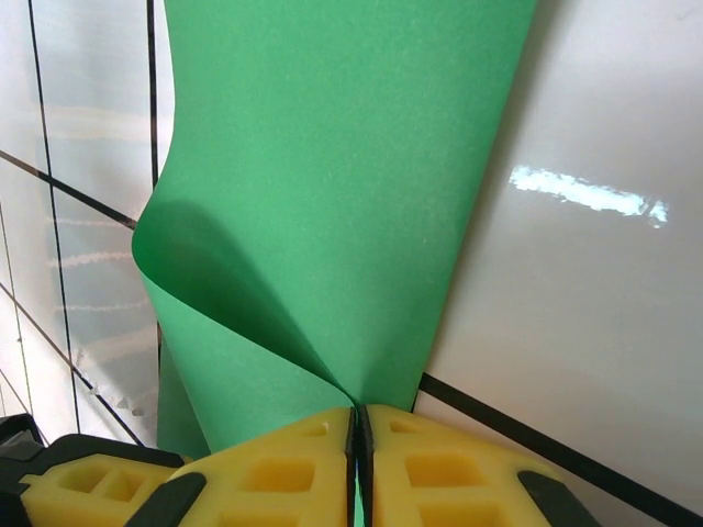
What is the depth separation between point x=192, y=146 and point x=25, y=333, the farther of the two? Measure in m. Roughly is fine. 0.18
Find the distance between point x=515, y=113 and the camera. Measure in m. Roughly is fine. 0.06
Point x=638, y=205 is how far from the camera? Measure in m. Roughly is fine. 0.06
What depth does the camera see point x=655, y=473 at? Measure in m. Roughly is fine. 0.06
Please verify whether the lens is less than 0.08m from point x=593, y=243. Yes
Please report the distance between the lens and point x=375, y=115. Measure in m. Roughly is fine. 0.07
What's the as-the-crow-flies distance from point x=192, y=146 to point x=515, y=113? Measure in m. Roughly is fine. 0.08
